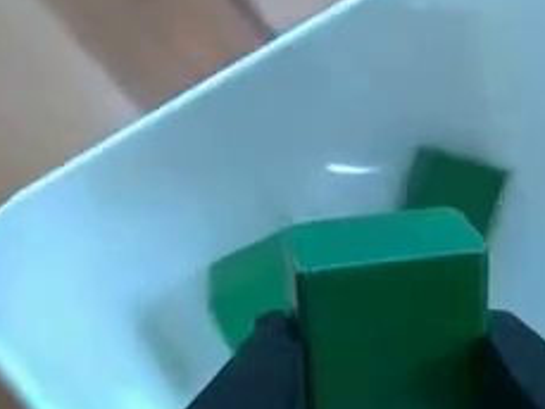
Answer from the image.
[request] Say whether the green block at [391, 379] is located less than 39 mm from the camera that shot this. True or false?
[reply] false
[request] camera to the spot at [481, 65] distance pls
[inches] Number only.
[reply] 8.9
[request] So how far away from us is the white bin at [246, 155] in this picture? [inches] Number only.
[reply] 9.0
